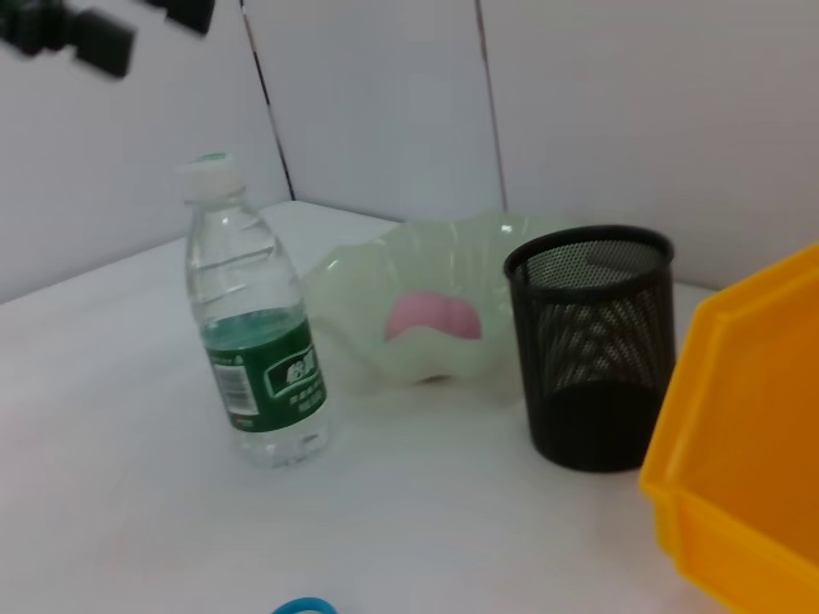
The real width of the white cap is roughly 3 centimeters.
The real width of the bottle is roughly 6 centimeters.
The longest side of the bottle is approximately 18 centimeters.
